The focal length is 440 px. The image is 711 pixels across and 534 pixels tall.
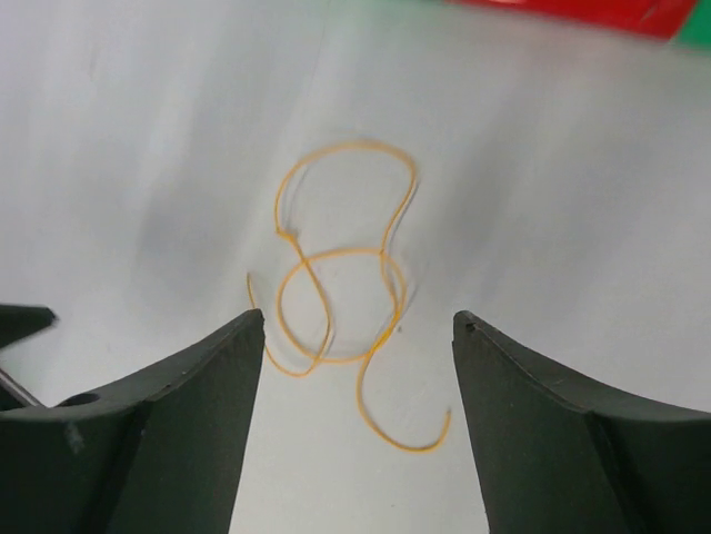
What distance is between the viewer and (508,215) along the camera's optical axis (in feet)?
0.86

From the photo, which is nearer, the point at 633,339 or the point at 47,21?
the point at 633,339

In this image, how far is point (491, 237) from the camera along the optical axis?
0.875 ft

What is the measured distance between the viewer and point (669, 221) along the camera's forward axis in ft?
0.77

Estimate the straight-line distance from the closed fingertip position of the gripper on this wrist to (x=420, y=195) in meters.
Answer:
0.15

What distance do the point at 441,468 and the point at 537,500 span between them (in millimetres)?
229

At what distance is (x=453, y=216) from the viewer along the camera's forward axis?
0.897ft

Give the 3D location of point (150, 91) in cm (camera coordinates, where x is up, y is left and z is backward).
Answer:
(14.2, 16.8, -34.5)

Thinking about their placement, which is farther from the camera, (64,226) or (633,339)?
(64,226)

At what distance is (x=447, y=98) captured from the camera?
0.27m

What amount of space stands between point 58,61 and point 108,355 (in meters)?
0.26

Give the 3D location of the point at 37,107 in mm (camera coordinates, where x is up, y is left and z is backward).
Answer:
(146, 291, -387)

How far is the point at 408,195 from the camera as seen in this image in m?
0.28

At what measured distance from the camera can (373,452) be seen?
30.3 centimetres

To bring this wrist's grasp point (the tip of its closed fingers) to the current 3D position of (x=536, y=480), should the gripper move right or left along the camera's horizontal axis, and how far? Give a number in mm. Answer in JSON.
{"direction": "right", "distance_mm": 33}

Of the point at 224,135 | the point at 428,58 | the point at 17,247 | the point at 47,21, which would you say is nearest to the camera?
the point at 428,58

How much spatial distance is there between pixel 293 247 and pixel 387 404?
127 mm

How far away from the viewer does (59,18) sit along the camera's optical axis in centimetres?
37.0

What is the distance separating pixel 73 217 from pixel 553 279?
394 millimetres

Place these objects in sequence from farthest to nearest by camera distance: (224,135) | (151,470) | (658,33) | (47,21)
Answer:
(47,21) → (224,135) → (658,33) → (151,470)

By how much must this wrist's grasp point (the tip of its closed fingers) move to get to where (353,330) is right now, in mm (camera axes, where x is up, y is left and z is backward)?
(-25, 3, -152)

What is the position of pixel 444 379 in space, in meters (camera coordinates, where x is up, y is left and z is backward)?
(-0.072, -0.055, -0.283)

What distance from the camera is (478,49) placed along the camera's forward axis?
26.1 centimetres

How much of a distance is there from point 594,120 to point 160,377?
0.26 metres

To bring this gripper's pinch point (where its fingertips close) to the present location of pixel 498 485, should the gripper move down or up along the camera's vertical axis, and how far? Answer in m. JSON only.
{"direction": "down", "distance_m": 0.033}

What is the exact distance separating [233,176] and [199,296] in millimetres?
99

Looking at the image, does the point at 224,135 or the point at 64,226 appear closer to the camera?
the point at 224,135
